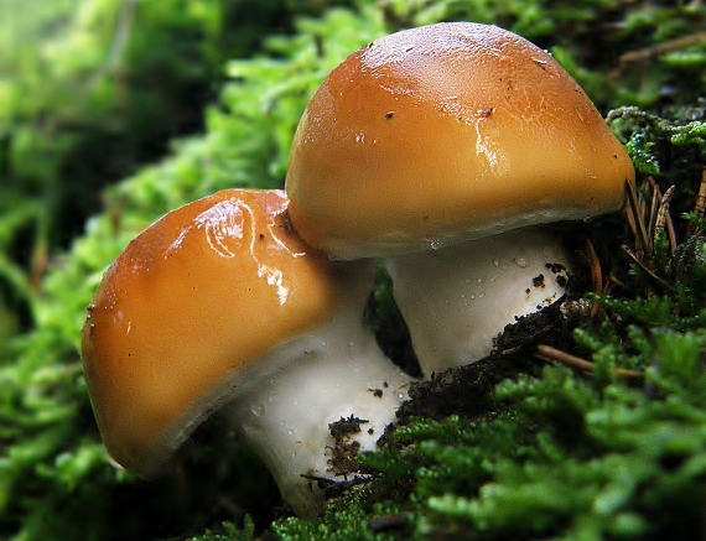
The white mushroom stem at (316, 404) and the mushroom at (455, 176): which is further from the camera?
Probably the white mushroom stem.
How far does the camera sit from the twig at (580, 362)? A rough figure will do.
The twig at (580, 362) sits about 15 centimetres away.
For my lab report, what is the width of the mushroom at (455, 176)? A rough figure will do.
It's about 5 centimetres across.
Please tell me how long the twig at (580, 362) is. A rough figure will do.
I'd guess 2 centimetres.
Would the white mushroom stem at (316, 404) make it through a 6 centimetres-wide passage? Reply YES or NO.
YES.
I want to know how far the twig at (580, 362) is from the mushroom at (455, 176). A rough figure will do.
My estimate is 4 centimetres.
